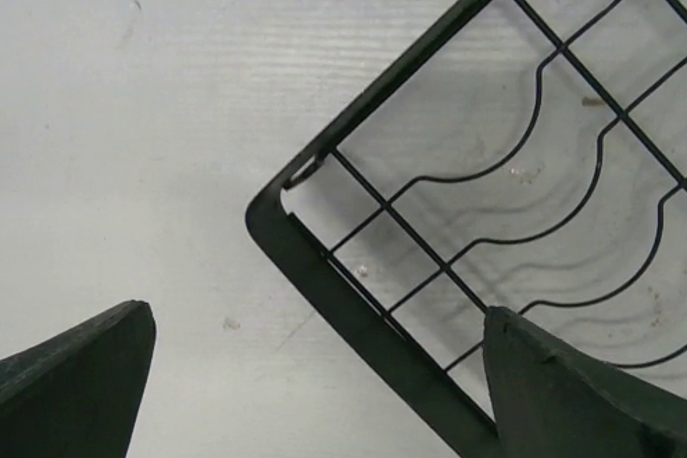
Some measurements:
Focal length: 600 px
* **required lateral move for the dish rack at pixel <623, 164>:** Right.
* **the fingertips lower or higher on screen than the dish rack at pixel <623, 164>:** Lower.
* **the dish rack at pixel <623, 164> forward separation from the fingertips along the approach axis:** 0.11 meters.
